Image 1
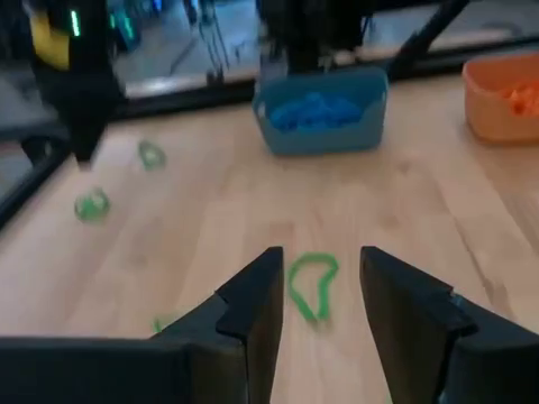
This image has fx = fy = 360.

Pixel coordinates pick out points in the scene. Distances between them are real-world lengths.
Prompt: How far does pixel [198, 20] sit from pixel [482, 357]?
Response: 1.06 m.

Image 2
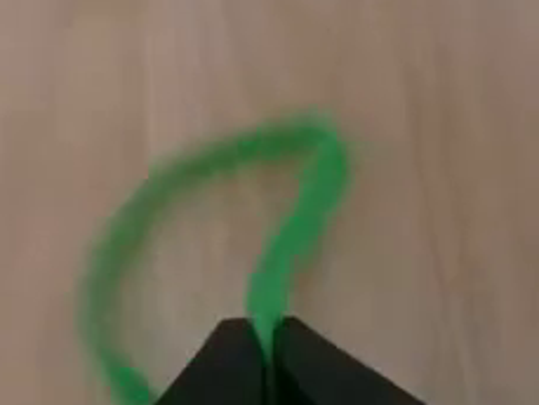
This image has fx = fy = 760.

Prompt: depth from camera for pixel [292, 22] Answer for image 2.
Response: 0.15 m.

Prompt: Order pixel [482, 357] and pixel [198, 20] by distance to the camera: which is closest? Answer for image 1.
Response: Pixel [482, 357].

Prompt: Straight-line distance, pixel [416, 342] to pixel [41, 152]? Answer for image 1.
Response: 0.65 m.

